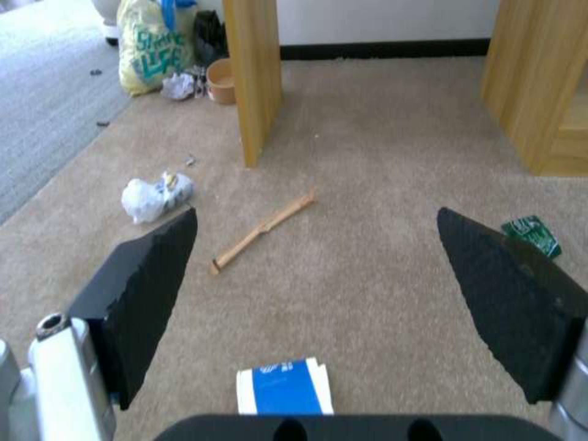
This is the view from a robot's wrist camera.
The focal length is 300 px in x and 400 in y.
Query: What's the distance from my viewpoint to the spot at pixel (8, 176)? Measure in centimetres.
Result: 84.3 centimetres
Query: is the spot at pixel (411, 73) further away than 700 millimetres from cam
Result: yep
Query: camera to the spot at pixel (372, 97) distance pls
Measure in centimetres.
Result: 97.1 centimetres
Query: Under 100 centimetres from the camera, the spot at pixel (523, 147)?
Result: yep
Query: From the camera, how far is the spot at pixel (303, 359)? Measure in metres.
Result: 0.444 metres
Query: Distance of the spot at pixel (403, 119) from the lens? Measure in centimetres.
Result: 86.7 centimetres
